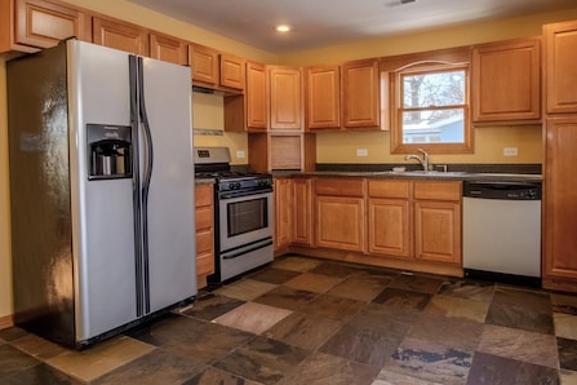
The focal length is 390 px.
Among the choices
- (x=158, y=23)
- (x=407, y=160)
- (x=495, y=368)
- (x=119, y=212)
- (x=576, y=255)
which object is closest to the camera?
(x=495, y=368)

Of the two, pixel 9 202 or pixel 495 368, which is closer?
pixel 495 368

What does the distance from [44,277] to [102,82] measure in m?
1.24

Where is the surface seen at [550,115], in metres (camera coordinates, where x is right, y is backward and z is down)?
(2.09, -2.93, -0.61)

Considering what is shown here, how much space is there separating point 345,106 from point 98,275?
2.93m

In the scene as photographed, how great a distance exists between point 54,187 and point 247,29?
2511mm

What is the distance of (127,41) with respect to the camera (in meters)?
3.04

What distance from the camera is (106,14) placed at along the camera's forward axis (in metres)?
3.06

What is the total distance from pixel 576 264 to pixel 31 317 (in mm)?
3864

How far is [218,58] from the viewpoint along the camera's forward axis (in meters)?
3.79

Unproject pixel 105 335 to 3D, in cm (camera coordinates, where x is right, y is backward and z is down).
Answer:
(-107, -247, 83)

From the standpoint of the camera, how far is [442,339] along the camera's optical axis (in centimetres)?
236

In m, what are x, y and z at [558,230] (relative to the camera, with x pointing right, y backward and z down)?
(2.15, -2.97, 0.30)

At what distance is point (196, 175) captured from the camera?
3734 millimetres

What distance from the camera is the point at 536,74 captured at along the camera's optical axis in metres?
3.16

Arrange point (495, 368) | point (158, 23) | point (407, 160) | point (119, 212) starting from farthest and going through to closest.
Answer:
point (407, 160) > point (158, 23) > point (119, 212) > point (495, 368)

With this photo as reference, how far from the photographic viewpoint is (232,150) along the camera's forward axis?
4.46 m

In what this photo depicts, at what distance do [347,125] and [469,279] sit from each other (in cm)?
199

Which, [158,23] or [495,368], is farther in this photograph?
[158,23]

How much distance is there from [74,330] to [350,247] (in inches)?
98.8

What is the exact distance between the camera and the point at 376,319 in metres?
2.67

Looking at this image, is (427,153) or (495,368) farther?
(427,153)

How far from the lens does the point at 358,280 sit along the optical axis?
3513 mm
